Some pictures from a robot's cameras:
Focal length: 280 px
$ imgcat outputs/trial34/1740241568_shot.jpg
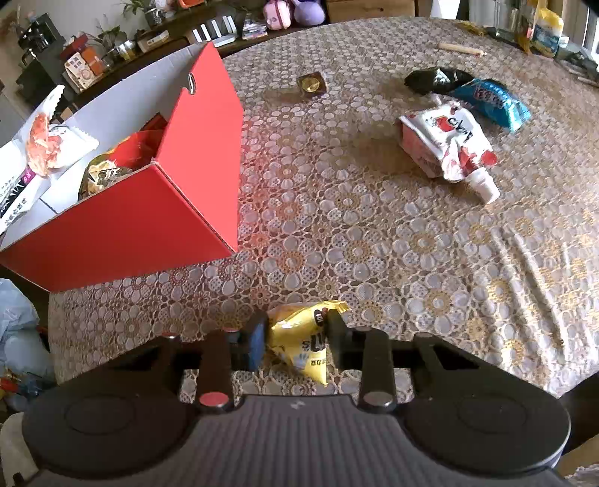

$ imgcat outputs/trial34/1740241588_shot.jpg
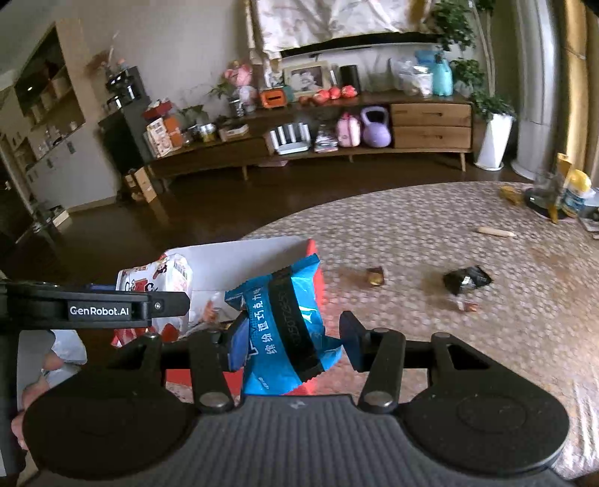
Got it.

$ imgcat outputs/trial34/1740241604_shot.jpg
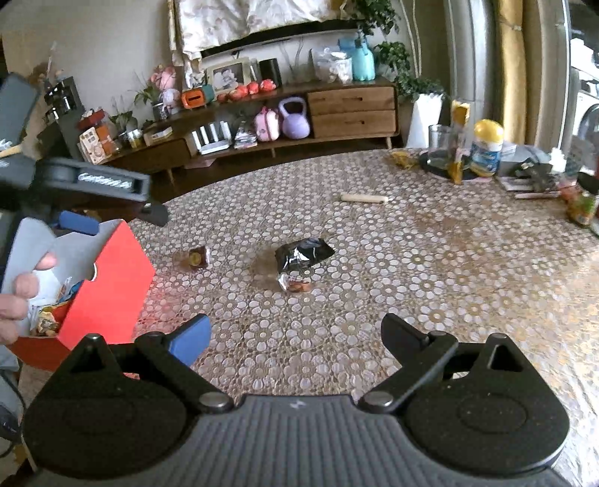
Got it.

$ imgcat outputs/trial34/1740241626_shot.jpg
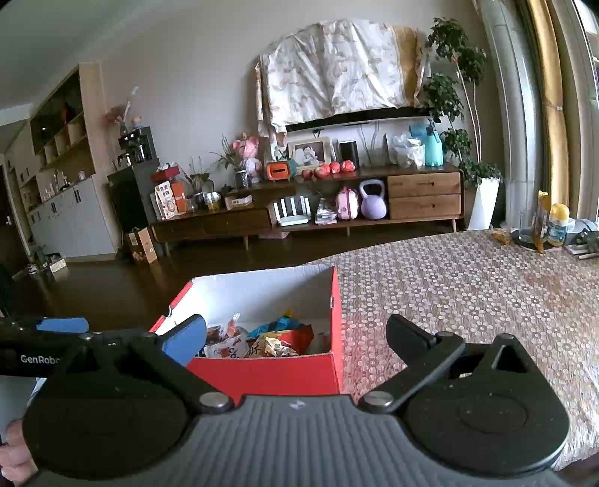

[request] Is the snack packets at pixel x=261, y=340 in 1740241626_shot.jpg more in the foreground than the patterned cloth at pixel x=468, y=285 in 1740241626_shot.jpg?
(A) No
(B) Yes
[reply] (B) Yes
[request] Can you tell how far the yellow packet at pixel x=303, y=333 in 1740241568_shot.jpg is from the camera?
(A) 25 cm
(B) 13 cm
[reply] (B) 13 cm
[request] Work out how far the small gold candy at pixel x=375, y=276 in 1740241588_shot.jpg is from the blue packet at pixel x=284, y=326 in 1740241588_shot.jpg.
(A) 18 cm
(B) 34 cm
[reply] (B) 34 cm
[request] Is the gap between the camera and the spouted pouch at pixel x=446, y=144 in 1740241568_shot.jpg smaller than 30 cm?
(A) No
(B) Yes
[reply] (B) Yes
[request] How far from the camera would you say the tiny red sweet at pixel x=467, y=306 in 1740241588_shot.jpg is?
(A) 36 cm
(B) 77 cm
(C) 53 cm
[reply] (A) 36 cm
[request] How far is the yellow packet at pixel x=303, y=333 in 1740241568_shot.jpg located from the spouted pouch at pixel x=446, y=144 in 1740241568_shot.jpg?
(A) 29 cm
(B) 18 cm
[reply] (B) 18 cm
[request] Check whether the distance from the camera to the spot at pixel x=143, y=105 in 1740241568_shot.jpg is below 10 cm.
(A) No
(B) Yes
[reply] (A) No
